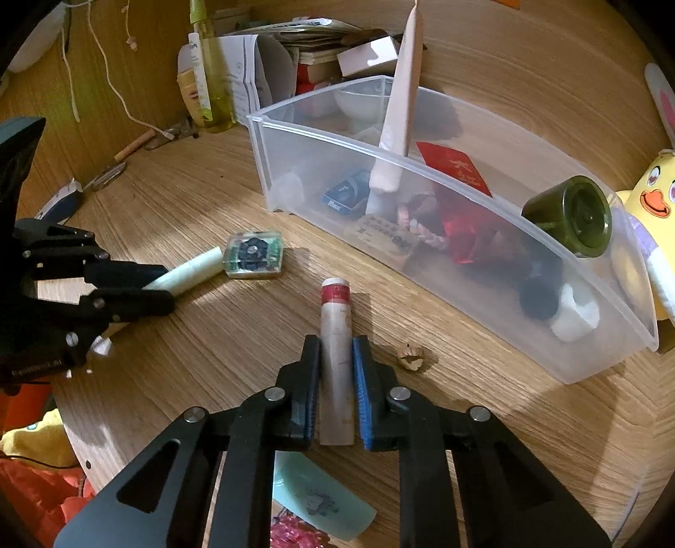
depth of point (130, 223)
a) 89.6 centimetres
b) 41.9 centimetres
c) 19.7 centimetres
c
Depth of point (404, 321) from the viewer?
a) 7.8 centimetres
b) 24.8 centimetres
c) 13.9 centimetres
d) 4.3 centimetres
c
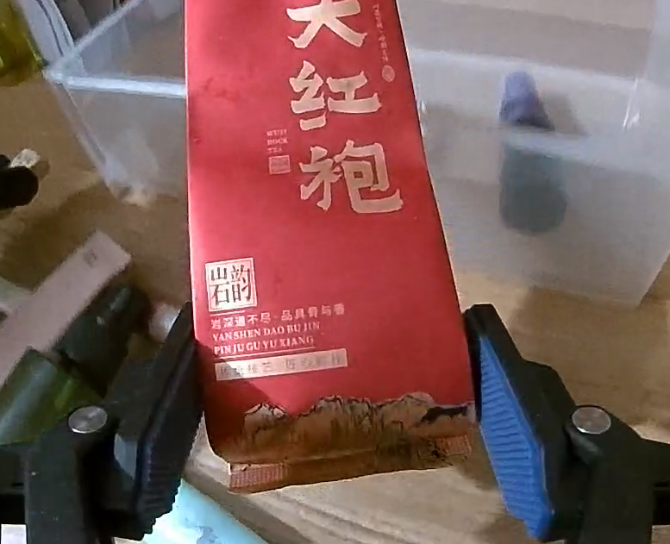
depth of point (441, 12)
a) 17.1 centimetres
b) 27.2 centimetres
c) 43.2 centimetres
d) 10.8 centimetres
b
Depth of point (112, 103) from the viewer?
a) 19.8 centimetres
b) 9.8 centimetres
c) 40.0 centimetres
a
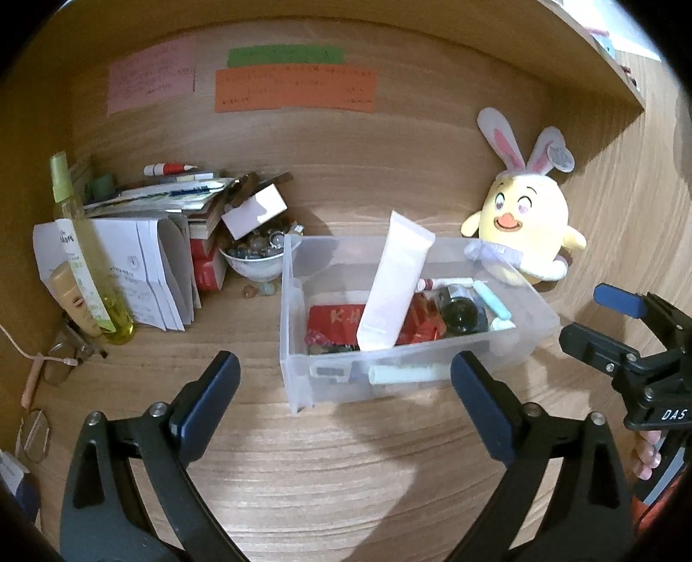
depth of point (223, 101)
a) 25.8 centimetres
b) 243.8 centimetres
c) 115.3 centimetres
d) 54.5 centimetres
a
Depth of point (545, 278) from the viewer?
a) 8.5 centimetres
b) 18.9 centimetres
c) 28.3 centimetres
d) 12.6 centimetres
c
